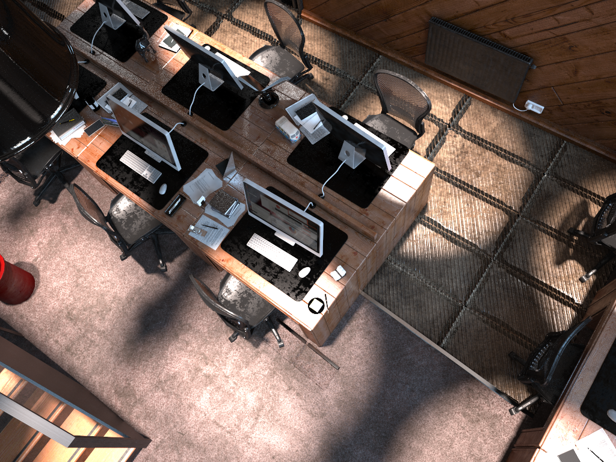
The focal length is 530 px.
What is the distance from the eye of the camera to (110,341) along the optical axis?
196 inches

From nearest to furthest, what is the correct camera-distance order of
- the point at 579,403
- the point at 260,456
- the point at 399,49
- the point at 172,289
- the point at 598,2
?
the point at 579,403, the point at 598,2, the point at 260,456, the point at 172,289, the point at 399,49

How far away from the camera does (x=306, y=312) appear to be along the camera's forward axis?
4.13 meters

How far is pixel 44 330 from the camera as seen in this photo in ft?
16.8

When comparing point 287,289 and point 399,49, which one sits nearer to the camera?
point 287,289

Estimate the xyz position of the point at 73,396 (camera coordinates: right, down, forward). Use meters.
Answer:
(-1.91, 1.35, 4.34)

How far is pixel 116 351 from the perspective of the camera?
4.95 metres

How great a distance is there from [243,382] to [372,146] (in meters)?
2.34

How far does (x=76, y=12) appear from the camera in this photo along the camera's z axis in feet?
18.5

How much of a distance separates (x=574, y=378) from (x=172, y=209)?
3.38 meters

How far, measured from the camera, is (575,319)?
4588 millimetres

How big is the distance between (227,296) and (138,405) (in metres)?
1.31

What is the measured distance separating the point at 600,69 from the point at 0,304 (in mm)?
5881

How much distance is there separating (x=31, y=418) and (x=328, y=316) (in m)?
2.17

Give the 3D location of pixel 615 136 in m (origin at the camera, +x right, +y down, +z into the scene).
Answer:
(2.81, -0.86, 4.88)

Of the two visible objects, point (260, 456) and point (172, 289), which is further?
point (172, 289)

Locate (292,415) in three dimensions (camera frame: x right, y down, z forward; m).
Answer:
(-0.14, 1.58, 4.55)

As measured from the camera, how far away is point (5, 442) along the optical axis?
4.09 meters

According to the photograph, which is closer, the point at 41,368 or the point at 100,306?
the point at 41,368

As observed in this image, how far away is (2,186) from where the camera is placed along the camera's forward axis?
228 inches

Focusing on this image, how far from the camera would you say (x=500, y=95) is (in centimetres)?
521

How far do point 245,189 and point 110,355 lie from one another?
218 centimetres

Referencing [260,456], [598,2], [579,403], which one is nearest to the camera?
[579,403]
